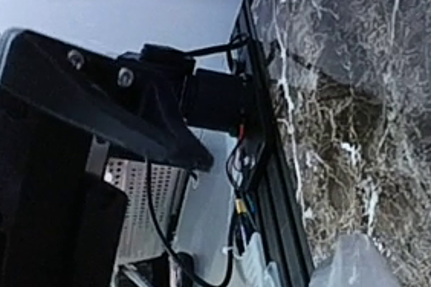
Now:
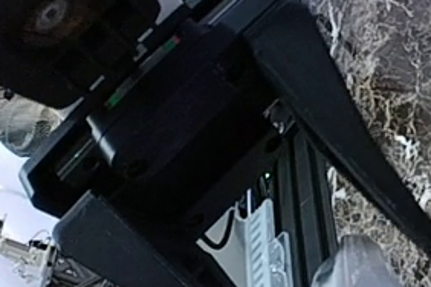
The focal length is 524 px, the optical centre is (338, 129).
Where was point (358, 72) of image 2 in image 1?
[305, 87]
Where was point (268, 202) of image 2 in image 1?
[256, 235]
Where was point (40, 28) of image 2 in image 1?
moved
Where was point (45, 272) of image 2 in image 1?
out of view
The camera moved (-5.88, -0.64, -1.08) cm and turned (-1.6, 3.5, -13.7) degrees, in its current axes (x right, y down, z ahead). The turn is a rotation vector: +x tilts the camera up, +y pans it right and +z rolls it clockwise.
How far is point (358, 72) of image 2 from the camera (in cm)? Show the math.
Same point in image 1: (305, 87)
Lens distortion: small
Corrected for the turn = (305, 87) rotated by (1.6, -3.5, 13.7) degrees = (286, 62)
Parallax in x = 286 - 358 = -72 px
Pixels from centre = 286 - 338 = -52 px
Depth = (focal length * move right - pixels from centre * move ahead) / parallax = (524 * (-5.88) - (-52) * (-1.08)) / (-72) = (-3081.12 - 56.16) / (-72) = -3137.28 / (-72) = 43.6 cm
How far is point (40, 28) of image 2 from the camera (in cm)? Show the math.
Same point in image 1: it moved, so can't triangulate
Depth by eye: about 8.7 cm
